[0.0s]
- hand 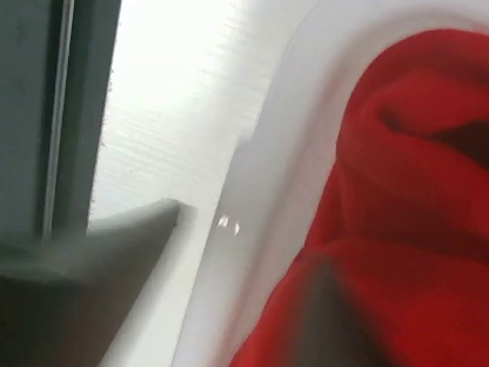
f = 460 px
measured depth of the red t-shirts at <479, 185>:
16.9 centimeters
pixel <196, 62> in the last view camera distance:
23.5 centimeters
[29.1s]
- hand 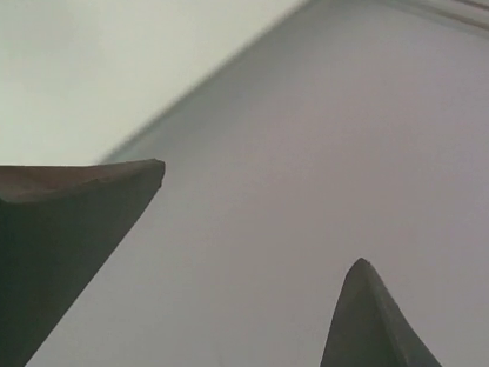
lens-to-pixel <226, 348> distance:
46.7 centimeters
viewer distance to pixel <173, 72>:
58.8 centimeters
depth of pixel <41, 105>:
46.3 centimeters
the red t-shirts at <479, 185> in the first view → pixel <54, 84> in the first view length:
21.2 centimeters
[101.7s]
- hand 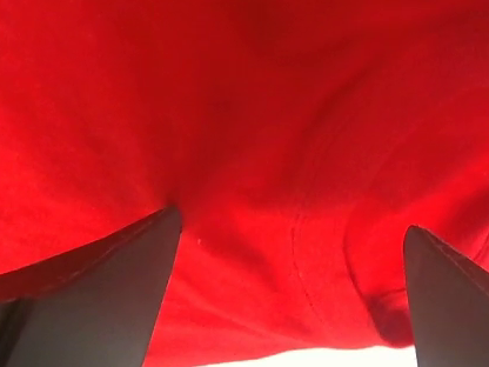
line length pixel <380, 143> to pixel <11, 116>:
10.8 centimeters
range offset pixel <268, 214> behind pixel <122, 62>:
3.0 centimeters
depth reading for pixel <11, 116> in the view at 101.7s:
13.1 centimeters
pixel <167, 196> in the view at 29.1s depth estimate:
59.2 centimeters
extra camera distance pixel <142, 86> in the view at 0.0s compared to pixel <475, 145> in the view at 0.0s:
6.9 centimeters
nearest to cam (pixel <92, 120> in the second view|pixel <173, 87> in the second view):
pixel <92, 120> in the second view
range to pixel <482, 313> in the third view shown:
8.6 centimeters
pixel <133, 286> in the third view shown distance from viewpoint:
11.6 centimeters
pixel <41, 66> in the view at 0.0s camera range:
24.2 centimeters
